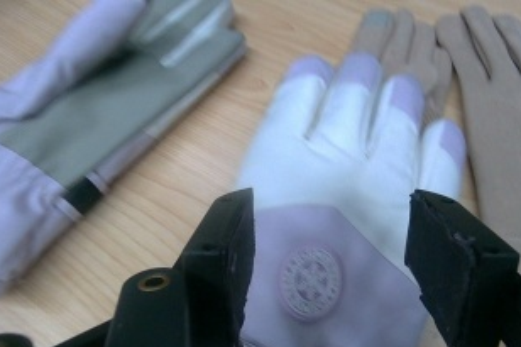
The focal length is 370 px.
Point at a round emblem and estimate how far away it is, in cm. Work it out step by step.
Position in the image: (312, 283)
Edge pixels: (310, 247), (310, 319)
Size in pixels = 319 - 247 = 72 px
True size ≈ 2.8 cm
Distance from the camera = focal length × true size / size in pixels = 370 × 2.8 / 72 = 14.4 cm
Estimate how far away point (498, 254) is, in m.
0.07
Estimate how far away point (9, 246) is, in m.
0.17
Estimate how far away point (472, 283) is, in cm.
7.2
